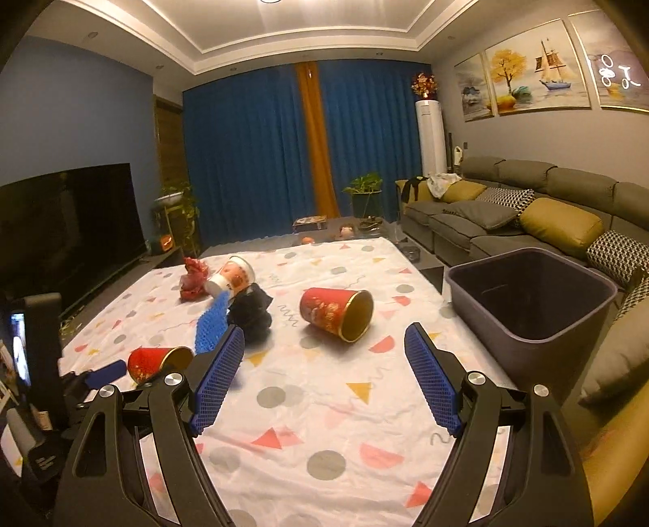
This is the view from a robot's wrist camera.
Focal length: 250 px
### Which would the camera see as farther away: the paper cup seen at <343, 311> or the dark bin?
dark bin

### real length of the paper cup seen at <343, 311>? (in cm) Roughly is fine. Just the number.
10

